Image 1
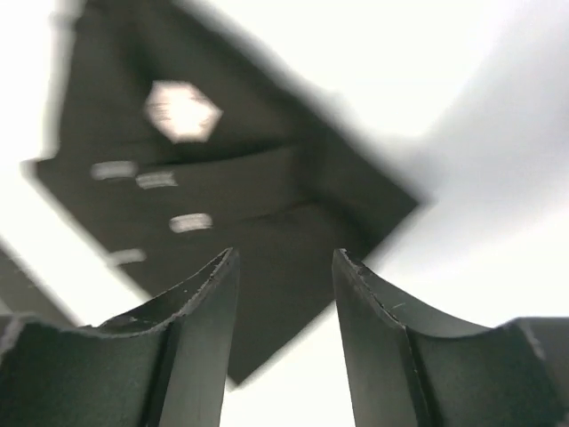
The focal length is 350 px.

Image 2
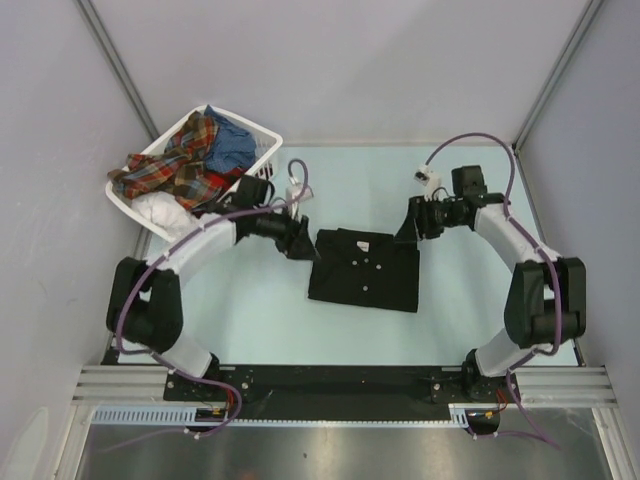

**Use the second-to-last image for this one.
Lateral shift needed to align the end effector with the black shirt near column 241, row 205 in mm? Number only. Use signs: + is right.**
-31

